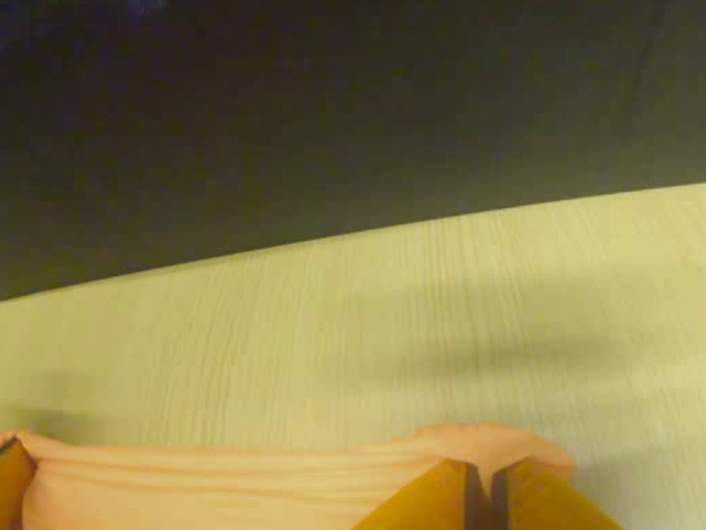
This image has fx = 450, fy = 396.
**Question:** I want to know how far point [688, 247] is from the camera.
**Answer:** It's about 20.4 cm away.

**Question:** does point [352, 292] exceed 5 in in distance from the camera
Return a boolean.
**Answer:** true

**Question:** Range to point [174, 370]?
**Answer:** Somewhere near 27.0 cm.

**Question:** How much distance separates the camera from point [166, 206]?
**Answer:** Maybe 25.6 cm.

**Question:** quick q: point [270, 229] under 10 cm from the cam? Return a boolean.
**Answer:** false

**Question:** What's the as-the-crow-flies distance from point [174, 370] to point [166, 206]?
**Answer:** Roughly 11.7 cm in a straight line.

